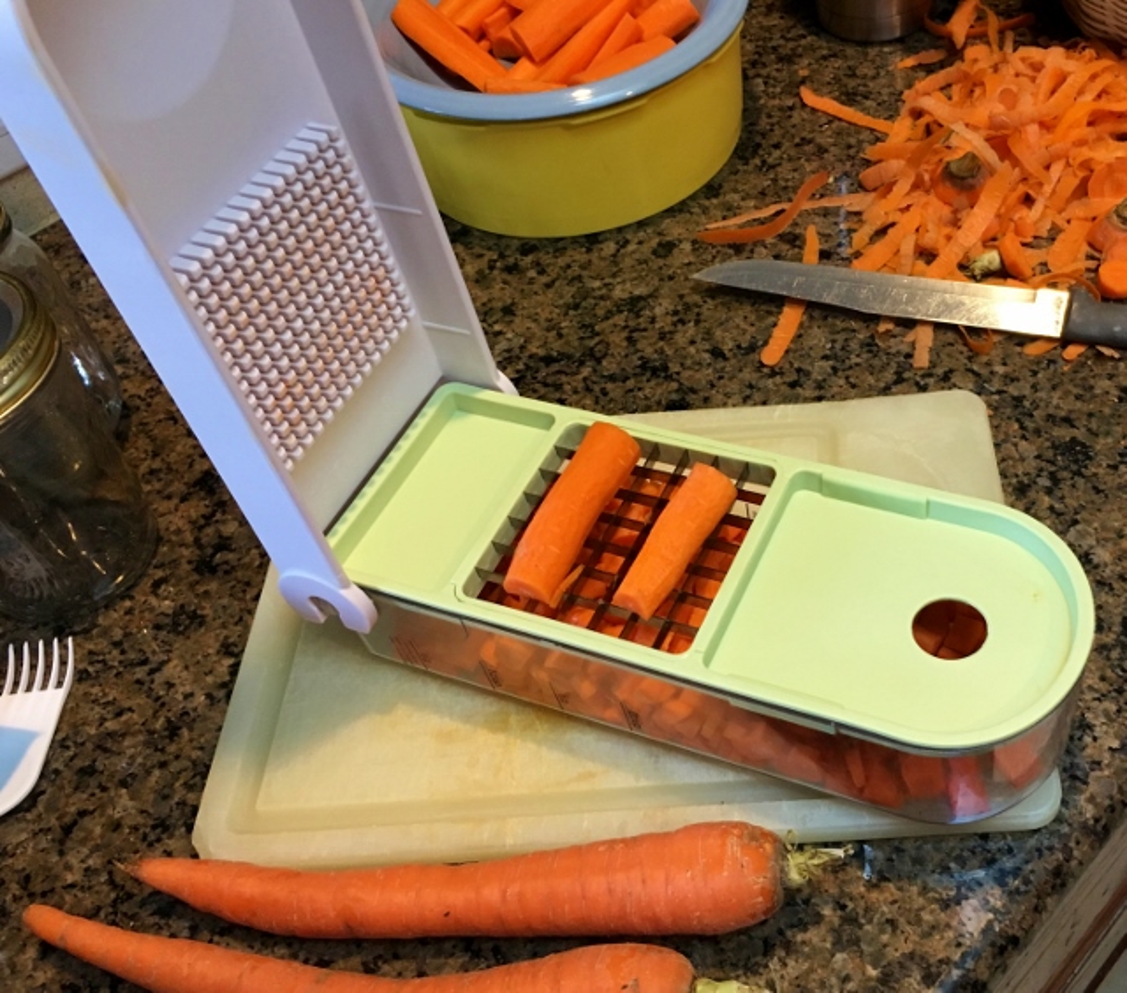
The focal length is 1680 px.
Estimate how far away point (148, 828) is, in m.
0.59
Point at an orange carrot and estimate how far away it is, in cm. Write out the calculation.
Location: (508, 890)
Edges: (132, 874), (782, 879)
Apparent size = sqrt((782 - 132)**2 + (879 - 874)**2) = 650 px
Real size ~ 20.6 cm
Distance from the camera = focal length * real size / apparent size = 1680 * 20.6 / 650 = 53.2 cm
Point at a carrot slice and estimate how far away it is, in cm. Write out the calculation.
Location: (571, 513)
Edges: (520, 595), (620, 428)
Apparent size = sqrt((620 - 520)**2 + (595 - 428)**2) = 195 px
Real size ~ 6.4 cm
Distance from the camera = focal length * real size / apparent size = 1680 * 6.4 / 195 = 55.1 cm
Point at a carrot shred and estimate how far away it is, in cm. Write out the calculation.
Location: (842, 111)
Edges: (798, 92), (891, 131)
Apparent size = sqrt((891 - 798)**2 + (131 - 92)**2) = 101 px
Real size ~ 4.7 cm
Distance from the camera = focal length * real size / apparent size = 1680 * 4.7 / 101 = 78.2 cm
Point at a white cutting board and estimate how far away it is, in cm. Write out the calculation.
Location: (516, 757)
Edges: (199, 842), (995, 497)
Apparent size = sqrt((995 - 199)**2 + (842 - 497)**2) = 868 px
Real size ~ 30.1 cm
Distance from the camera = focal length * real size / apparent size = 1680 * 30.1 / 868 = 58.3 cm
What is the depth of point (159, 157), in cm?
49.3
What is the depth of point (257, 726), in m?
0.60
